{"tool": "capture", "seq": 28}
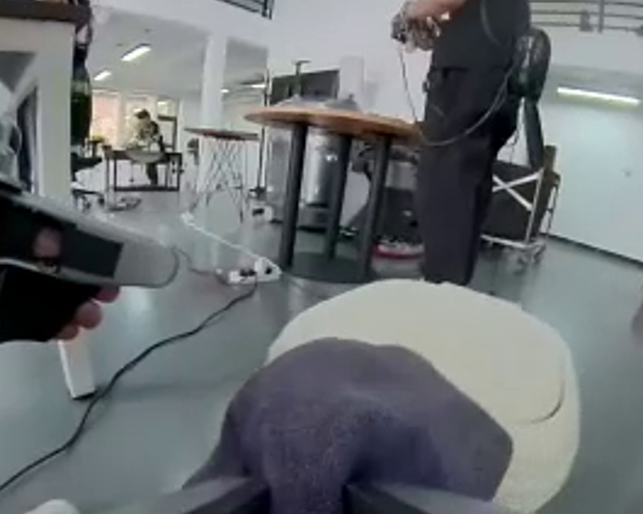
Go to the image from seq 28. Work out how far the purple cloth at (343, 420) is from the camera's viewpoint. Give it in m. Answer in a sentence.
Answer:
The purple cloth at (343, 420) sits 0.10 m from the camera.
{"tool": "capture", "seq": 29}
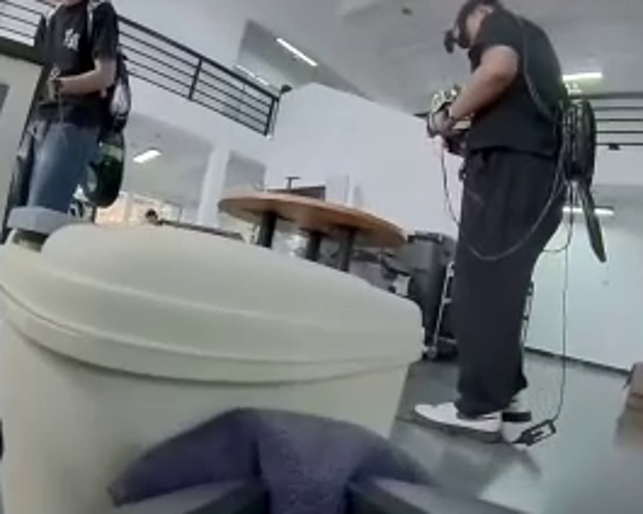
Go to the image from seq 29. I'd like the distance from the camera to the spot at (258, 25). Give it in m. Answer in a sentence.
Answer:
In camera coordinates, the spot at (258, 25) has a depth of 5.86 m.
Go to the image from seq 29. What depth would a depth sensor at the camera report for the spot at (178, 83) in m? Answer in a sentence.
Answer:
The spot at (178, 83) is at a depth of 5.14 m.
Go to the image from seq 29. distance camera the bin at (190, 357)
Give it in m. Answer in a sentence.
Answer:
Looking through the camera, the bin at (190, 357) is about 0.10 m away.
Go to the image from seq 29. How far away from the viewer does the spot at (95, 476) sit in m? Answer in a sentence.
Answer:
The range from the camera to the spot at (95, 476) is 0.10 m.
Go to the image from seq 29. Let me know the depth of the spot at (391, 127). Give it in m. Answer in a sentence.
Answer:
The range from the camera to the spot at (391, 127) is 4.51 m.
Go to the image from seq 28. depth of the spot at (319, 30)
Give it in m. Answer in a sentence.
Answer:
The depth of the spot at (319, 30) is 4.59 m.
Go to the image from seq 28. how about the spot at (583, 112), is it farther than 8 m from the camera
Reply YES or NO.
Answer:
NO.
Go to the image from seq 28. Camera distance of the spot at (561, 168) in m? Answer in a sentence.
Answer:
The estimated depth of the spot at (561, 168) from the camera is 4.84 m.
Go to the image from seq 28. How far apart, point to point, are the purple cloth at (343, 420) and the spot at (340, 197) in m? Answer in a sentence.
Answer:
The actual distance between the purple cloth at (343, 420) and the spot at (340, 197) is close to 2.07 m.
